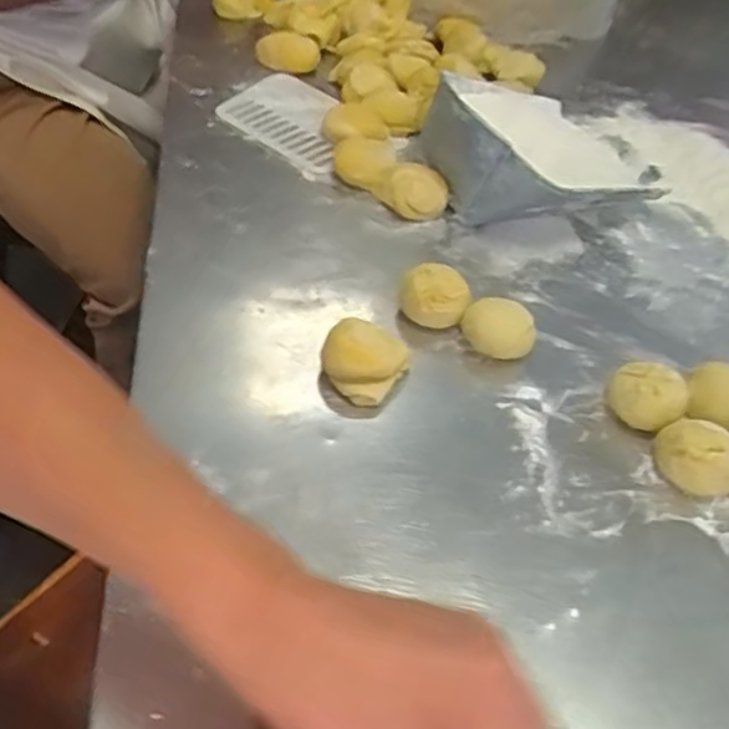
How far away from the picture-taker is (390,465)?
44.5 cm

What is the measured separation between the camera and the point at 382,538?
409 mm

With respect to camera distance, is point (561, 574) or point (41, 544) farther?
point (41, 544)

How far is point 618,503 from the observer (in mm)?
439

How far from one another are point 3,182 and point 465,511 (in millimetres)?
671

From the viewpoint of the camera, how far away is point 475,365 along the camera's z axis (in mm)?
518

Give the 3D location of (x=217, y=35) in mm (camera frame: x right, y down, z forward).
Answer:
(-164, -367, 856)

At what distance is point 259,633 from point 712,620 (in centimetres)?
26.0

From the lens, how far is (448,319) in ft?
1.71

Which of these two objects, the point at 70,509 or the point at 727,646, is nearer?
the point at 70,509

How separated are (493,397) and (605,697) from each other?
193mm

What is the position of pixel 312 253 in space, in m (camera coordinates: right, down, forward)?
(-0.039, -0.084, 0.578)

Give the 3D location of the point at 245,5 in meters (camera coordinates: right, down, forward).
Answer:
(-0.132, -0.399, 0.853)

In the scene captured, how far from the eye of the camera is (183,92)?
746 millimetres

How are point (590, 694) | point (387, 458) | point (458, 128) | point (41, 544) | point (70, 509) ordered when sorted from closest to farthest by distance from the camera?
point (70, 509) → point (590, 694) → point (387, 458) → point (458, 128) → point (41, 544)

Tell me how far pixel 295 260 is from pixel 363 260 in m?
0.05

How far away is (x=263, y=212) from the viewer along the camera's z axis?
60.8 cm

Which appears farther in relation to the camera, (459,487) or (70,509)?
(459,487)

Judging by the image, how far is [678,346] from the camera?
0.54 meters

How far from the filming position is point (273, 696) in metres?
0.25

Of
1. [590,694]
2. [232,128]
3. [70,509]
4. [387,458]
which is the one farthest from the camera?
[232,128]

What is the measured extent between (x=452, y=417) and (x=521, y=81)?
48.4cm

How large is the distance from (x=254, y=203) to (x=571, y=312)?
261 millimetres
